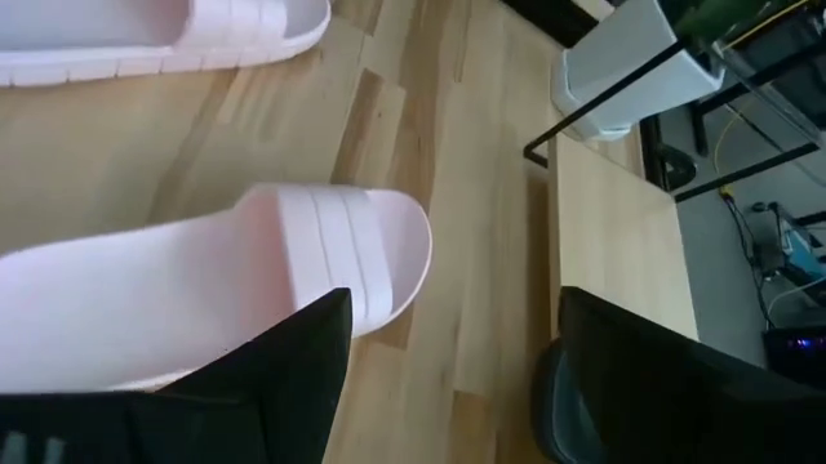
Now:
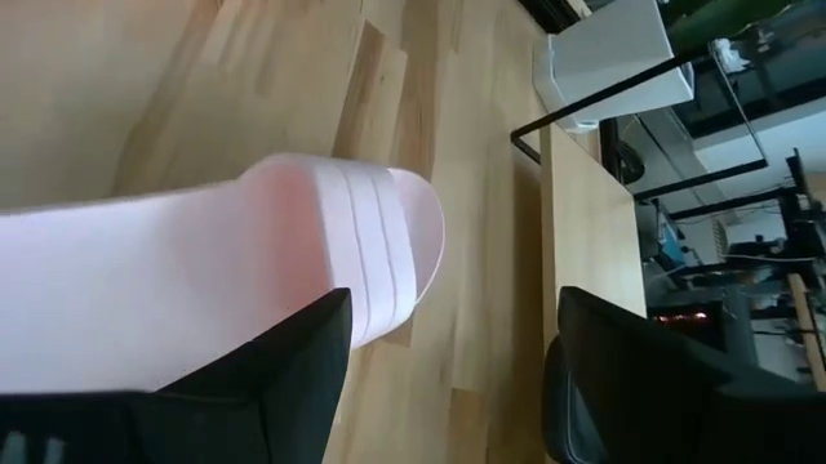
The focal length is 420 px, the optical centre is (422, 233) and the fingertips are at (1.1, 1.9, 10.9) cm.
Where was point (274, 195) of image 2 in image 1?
[258, 220]
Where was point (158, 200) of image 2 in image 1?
[167, 228]
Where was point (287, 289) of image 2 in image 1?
[271, 299]
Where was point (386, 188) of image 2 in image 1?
[359, 209]
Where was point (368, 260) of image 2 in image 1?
[336, 273]
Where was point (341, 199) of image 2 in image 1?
[307, 220]
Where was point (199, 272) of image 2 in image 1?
[200, 284]
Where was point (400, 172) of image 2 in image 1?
[386, 193]
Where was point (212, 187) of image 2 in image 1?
[209, 216]
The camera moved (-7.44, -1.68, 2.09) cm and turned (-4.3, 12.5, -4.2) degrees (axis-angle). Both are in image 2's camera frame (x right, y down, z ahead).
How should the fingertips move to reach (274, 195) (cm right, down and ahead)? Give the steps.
Match in image 1: (258, 220)
Lens distortion: small
With the camera's turn undone = (258, 220) rotated by (4.3, -12.5, 4.2) degrees = (142, 167)
Disparity in x = 142 - 274 = -132 px
Pixels from centre = 142 - 422 = -280 px
Depth = (focal length * move right - pixels from centre * move ahead) / disparity = (420 * (-7.44) - (-280) * 2.09) / (-132) = (-3124.8 - (-585.2)) / (-132) = -2539.6 / (-132) = 19.2 cm
Right of the camera = (x - centre x) * depth / focal length = (274 - 422) * 19.2 / 420 = -6.8 cm
Down from the camera = (y - centre y) * depth / focal length = (195 - 233) * 19.2 / 420 = -1.7 cm
From the fingertips = (right, down, depth) - fingertips = (-6.8, -1.7, 19.2) - (1.1, 1.9, 10.9) = (-7.9, -3.6, 8.3) cm
If I closed now, would that point be between the fingertips? no
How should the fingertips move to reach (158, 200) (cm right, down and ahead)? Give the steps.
Match in image 1: (167, 228)
Lens distortion: small
With the camera's turn undone = (167, 228) rotated by (4.3, -12.5, 4.2) degrees = (20, 166)
Disparity in x = 20 - 158 = -138 px
Pixels from centre = 20 - 422 = -402 px
Depth = (focal length * move right - pixels from centre * move ahead) / disparity = (420 * (-7.44) - (-402) * 2.09) / (-138) = (-3124.8 - (-840.18)) / (-138) = -2284.62 / (-138) = 16.6 cm
Right of the camera = (x - centre x) * depth / focal length = (158 - 422) * 16.6 / 420 = -10.4 cm
Down from the camera = (y - centre y) * depth / focal length = (200 - 233) * 16.6 / 420 = -1.3 cm
From the fingertips = (right, down, depth) - fingertips = (-10.4, -1.3, 16.6) - (1.1, 1.9, 10.9) = (-11.5, -3.2, 5.7) cm
If I closed now, would that point be between the fingertips? no
